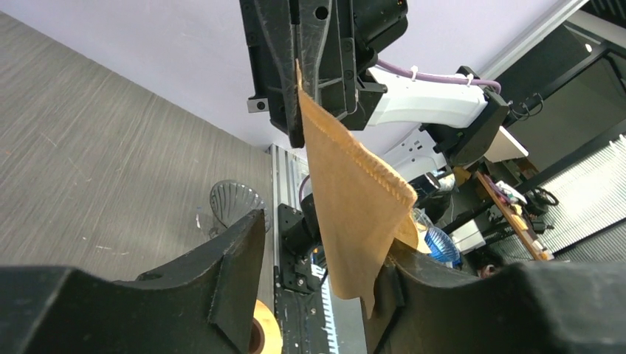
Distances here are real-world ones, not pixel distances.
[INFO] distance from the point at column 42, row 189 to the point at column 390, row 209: 19.2 inches.
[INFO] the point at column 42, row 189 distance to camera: 15.9 inches.
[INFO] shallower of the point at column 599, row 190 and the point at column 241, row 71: The point at column 241, row 71.
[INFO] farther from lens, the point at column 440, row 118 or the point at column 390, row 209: The point at column 440, row 118.
